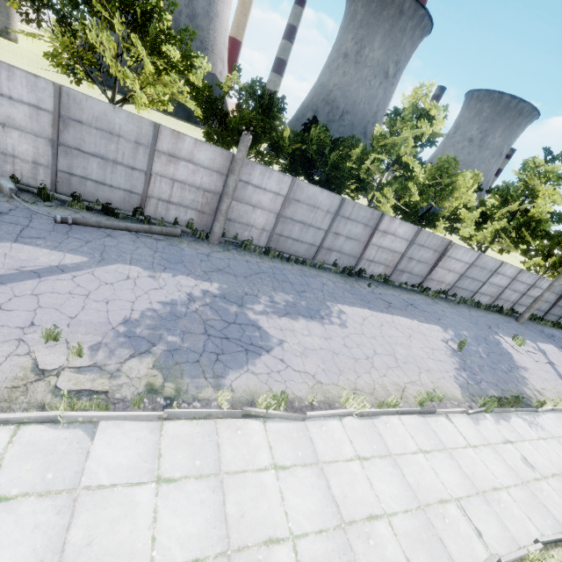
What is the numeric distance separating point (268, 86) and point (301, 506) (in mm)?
93310

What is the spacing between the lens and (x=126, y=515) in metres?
3.81

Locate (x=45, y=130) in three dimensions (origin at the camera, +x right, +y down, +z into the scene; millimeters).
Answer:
(-8096, -5171, 9648)

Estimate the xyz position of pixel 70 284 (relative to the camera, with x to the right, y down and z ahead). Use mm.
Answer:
(-5254, 99, 7020)

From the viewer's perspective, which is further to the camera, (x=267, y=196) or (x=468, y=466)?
(x=267, y=196)

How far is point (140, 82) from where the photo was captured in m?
14.2

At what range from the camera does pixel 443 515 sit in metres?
5.62

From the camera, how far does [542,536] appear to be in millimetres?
5953

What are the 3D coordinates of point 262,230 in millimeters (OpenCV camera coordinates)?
(-891, -2500, 13914)

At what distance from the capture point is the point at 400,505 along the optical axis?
5.46 meters

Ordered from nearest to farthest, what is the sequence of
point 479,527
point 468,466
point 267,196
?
1. point 479,527
2. point 468,466
3. point 267,196

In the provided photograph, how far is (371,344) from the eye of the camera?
34.0 feet

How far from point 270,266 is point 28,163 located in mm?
9656

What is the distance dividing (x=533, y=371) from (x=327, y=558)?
16.1 metres

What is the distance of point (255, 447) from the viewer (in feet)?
17.4

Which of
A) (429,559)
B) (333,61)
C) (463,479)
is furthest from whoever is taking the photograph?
(333,61)

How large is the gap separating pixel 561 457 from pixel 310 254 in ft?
39.7

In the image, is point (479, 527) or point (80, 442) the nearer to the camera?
point (80, 442)

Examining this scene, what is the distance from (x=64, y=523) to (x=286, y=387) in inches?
175

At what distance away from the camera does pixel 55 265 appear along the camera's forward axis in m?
7.40

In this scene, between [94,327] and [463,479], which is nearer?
[94,327]

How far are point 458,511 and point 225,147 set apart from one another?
54.3 feet

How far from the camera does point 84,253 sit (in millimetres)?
8320
